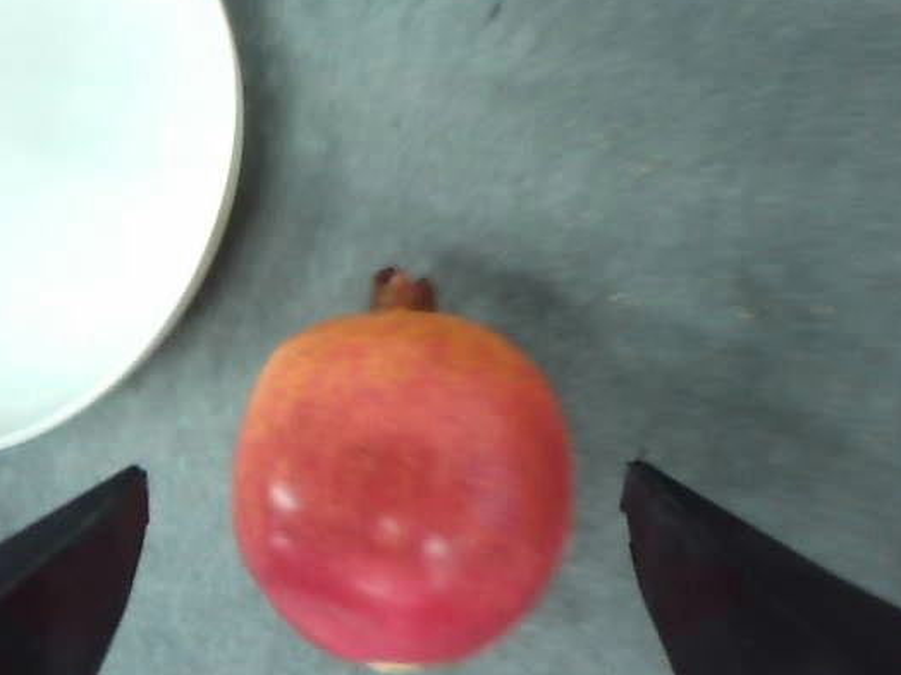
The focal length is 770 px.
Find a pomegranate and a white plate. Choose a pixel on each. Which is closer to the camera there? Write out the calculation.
Pomegranate: pixel (401, 468), depth ≈ 14.3 cm
White plate: pixel (31, 78), depth ≈ 28.6 cm
Depths: 14.3 < 28.6
Answer: pomegranate
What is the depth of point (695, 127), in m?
0.207
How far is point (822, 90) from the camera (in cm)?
19.8
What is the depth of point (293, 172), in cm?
24.4
